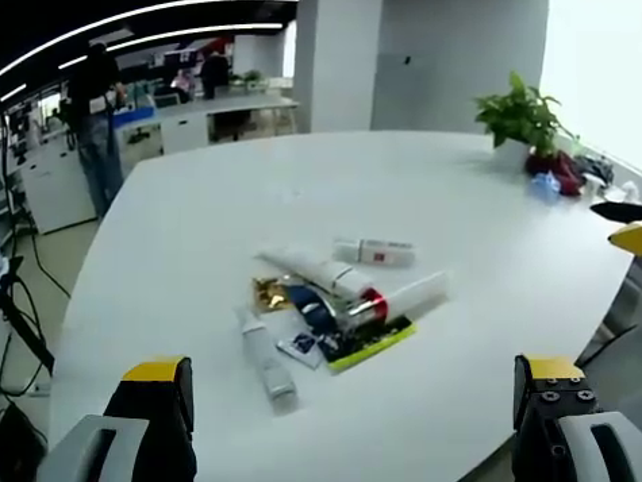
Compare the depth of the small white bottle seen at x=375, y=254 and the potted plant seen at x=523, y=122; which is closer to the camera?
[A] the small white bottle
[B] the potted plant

A

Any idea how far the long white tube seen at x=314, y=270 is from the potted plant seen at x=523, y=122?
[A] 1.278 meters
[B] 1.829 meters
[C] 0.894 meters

C

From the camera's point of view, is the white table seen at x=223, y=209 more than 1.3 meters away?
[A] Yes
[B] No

B

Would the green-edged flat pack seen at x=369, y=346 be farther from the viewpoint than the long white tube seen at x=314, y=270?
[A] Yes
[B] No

B

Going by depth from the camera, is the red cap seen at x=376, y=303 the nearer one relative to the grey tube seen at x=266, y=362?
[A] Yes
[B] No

B

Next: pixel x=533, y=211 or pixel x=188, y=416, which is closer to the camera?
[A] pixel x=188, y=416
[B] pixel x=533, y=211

A

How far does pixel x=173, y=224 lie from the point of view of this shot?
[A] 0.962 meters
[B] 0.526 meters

B

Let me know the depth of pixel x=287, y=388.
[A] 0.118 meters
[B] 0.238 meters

B

